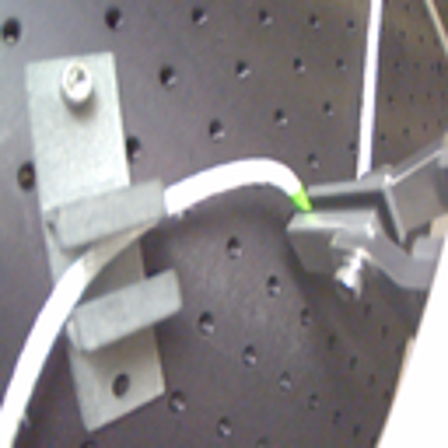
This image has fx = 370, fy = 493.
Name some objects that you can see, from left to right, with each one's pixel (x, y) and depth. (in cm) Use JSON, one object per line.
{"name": "silver screw", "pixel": [75, 82], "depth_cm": 9.9}
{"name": "gray metal bracket", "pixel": [75, 110], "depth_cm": 10.3}
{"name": "gray metal bracket", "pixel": [85, 222], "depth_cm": 8.2}
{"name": "gray metal bracket", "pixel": [131, 309], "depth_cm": 8.9}

